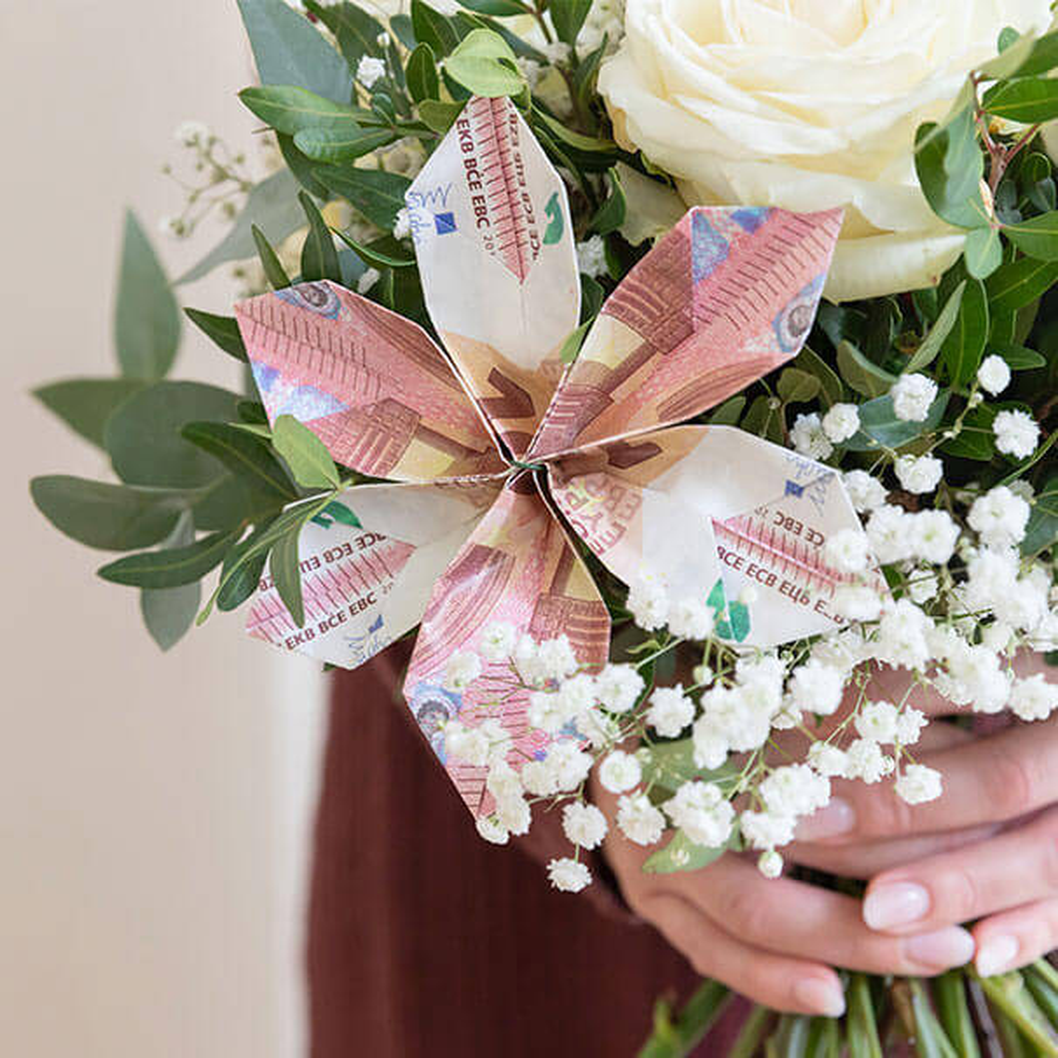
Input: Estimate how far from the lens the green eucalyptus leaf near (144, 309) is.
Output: 41.5 centimeters.
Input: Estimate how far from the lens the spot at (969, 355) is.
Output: 35.3 centimeters.
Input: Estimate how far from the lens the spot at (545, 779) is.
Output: 34.3 centimeters.
